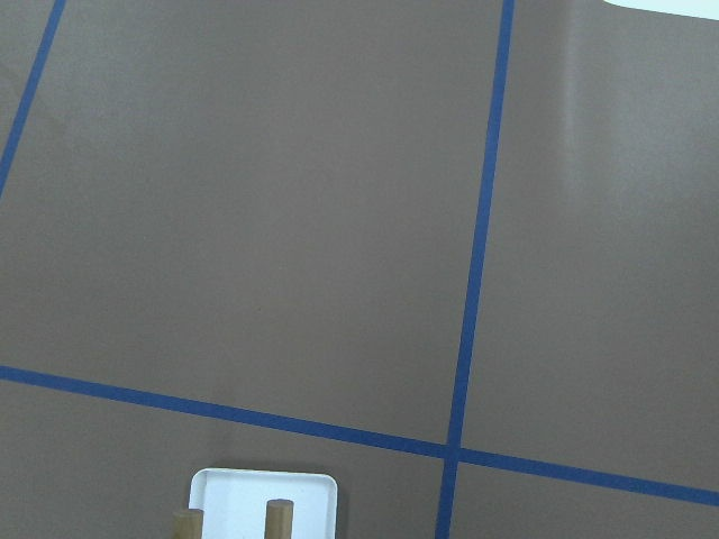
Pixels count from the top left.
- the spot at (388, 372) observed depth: 0.40 metres
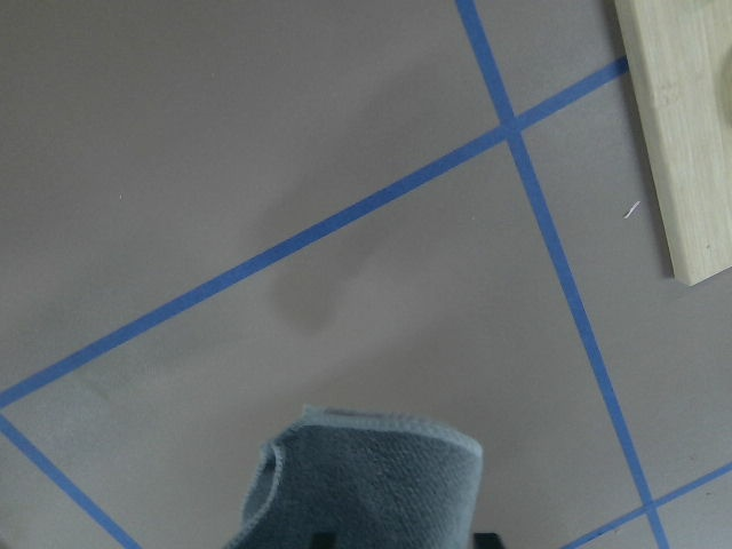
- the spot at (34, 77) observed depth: 0.29 metres
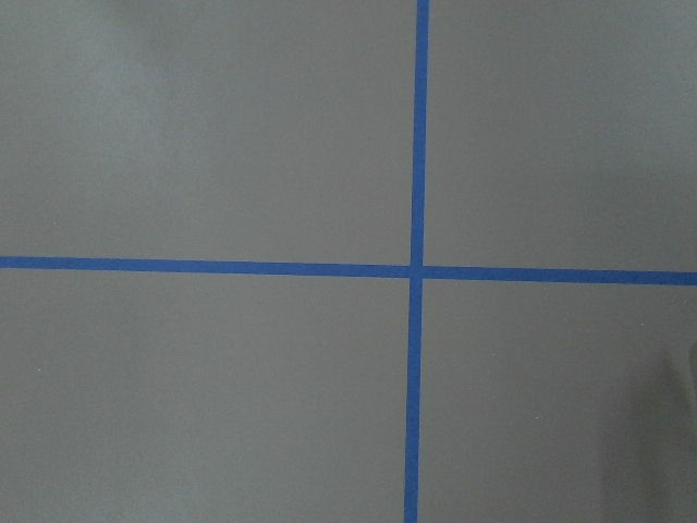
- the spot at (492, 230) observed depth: 0.40 metres
